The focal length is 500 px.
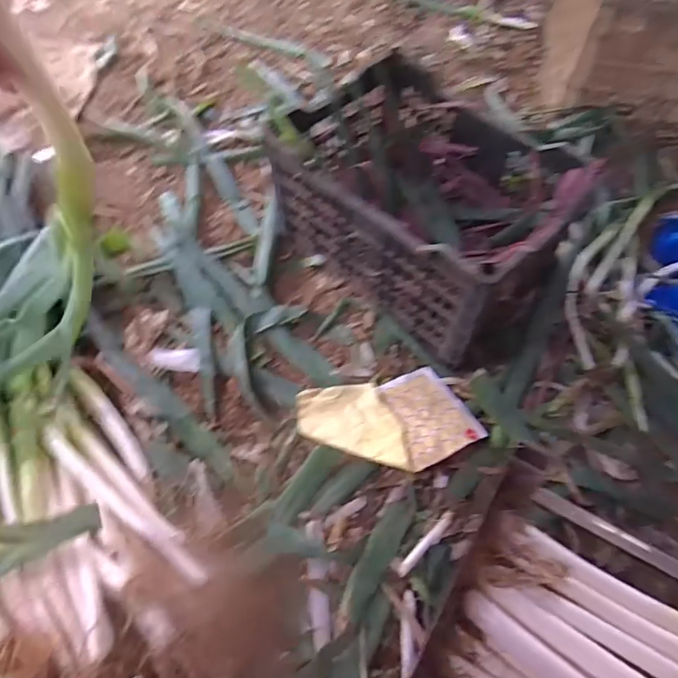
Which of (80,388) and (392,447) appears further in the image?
(80,388)

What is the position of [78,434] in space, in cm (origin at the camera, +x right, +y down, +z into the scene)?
(-37.1, 13.6, 77.0)

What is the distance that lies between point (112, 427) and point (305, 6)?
1348mm

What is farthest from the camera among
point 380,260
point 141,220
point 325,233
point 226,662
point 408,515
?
point 141,220

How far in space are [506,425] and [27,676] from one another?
26.29 inches

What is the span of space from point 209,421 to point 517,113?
1.04 meters

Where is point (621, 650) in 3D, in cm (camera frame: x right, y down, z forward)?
(28.6, 31.4, 50.0)

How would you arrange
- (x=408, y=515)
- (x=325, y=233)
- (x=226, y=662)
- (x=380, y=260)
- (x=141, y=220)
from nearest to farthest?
(x=226, y=662), (x=408, y=515), (x=380, y=260), (x=325, y=233), (x=141, y=220)

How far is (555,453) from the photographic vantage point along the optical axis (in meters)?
0.75

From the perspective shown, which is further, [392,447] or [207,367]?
[207,367]

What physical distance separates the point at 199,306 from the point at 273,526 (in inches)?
16.98

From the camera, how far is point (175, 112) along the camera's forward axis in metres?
1.19

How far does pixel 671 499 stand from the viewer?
0.77 m

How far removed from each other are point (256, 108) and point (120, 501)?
0.91 m

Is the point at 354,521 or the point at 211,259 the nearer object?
the point at 354,521

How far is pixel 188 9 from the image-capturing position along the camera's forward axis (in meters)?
1.48

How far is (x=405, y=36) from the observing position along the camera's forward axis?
4.564 ft

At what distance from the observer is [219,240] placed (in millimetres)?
1024

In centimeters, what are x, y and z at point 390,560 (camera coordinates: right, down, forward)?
(7.5, 31.2, 72.3)

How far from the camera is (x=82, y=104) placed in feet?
3.91

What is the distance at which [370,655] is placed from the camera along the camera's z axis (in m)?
0.67

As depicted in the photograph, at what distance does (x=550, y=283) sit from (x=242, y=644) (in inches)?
30.67

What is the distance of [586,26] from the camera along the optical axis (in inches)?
40.23
